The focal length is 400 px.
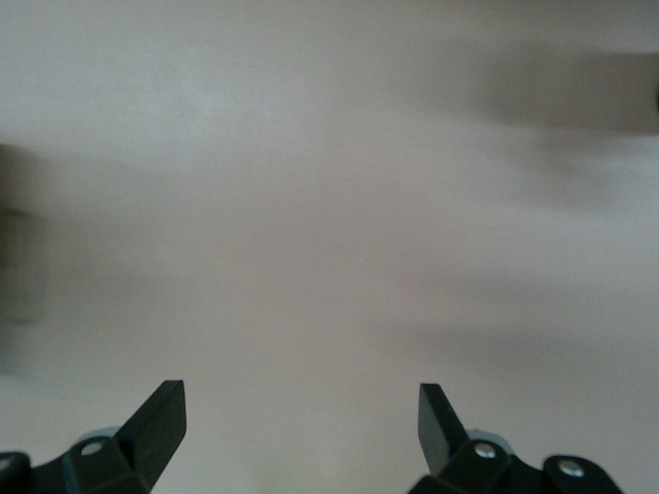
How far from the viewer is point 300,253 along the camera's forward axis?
559mm

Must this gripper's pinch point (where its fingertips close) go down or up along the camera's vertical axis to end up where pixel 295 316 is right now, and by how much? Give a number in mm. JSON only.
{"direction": "down", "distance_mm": 38}

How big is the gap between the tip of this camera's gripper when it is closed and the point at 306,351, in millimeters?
432

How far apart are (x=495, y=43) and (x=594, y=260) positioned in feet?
1.029

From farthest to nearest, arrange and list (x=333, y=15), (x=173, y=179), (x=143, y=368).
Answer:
(x=143, y=368) → (x=173, y=179) → (x=333, y=15)

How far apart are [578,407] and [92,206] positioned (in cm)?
75.8

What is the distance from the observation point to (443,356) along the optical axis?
1.879 ft

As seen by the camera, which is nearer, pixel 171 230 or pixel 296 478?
pixel 171 230

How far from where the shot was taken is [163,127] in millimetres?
538

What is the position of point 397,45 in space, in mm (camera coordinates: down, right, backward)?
(-256, 83, -500)

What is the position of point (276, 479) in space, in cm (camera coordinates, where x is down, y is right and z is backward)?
(36.7, -8.9, -63.0)

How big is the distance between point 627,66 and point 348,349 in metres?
0.512

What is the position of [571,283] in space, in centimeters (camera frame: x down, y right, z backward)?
(4.8, 32.8, -54.1)

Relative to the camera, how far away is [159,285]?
58.2 centimetres

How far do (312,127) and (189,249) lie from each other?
244mm

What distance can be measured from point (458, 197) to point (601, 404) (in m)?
0.371

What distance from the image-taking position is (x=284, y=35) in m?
0.507

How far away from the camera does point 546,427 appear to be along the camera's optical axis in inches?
22.91

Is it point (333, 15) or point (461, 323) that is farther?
point (461, 323)

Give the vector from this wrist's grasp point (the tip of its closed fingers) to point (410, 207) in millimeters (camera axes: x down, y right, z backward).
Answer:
(-115, 116, -373)

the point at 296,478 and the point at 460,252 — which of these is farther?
the point at 296,478

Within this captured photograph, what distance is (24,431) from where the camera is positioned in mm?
644

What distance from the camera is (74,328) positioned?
1.979 feet

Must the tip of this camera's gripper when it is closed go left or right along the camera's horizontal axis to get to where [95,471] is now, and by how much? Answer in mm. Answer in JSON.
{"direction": "left", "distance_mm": 48}

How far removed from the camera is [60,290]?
1.945 ft

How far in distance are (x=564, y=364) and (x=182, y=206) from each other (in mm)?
586

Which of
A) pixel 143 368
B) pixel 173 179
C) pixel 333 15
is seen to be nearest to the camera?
pixel 333 15
